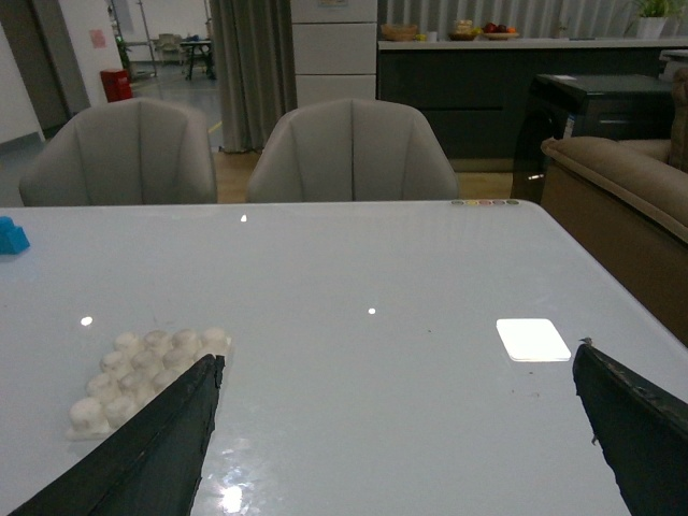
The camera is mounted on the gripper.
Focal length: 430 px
which one is more distant the beige sofa at (x=629, y=188) or the spot at (x=503, y=244)
(1) the beige sofa at (x=629, y=188)
(2) the spot at (x=503, y=244)
Answer:
(1)
What depth would a depth sensor at the camera report for the spot at (x=303, y=369)?
(1) 0.334 metres
(2) 0.471 metres
Answer:
(2)
What depth would a depth sensor at the camera report for the spot at (x=626, y=185)?
(1) 1.182 metres
(2) 0.541 metres
Answer:
(1)
Q: distance between the beige sofa at (x=629, y=188) and the spot at (x=455, y=388)?
(1) 1.043 metres
(2) 0.737 metres
Answer:
(1)
Can you see whether the spot at (x=455, y=388) or the spot at (x=356, y=109) is farther from the camera?
(1) the spot at (x=455, y=388)
(2) the spot at (x=356, y=109)
Answer:
(2)
From this vantage point, how far off is the spot at (x=65, y=418)?
(1) 1.061 metres
(2) 0.414 metres
(3) 0.663 metres
Answer:
(2)
Range to the spot at (x=667, y=254)?
(1) 1.040 metres
(2) 2.080 metres
Answer:
(1)
